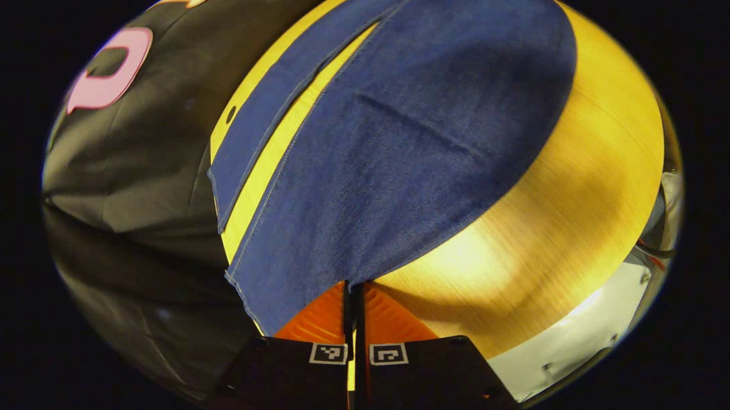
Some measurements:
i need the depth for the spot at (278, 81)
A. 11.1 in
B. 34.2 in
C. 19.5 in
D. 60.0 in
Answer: A.
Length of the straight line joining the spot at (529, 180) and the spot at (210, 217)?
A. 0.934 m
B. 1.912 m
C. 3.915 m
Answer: A.
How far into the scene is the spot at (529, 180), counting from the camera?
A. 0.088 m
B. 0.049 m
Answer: A.
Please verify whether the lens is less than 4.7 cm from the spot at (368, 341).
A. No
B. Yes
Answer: A.
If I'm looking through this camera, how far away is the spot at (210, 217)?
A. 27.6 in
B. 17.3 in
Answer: A.
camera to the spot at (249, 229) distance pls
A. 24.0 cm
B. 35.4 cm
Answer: A.
